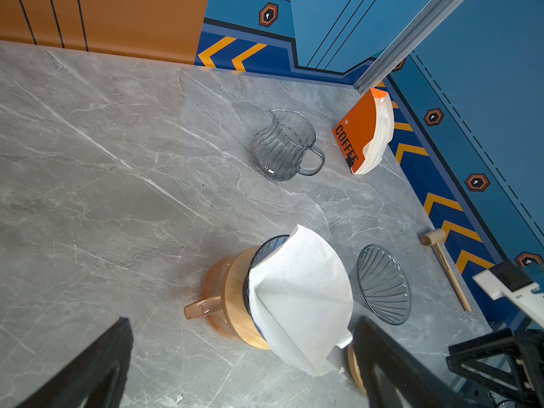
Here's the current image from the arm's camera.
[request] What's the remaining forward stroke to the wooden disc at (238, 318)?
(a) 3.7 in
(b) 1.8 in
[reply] (a)
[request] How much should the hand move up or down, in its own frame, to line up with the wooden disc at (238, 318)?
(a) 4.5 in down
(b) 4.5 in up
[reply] (a)
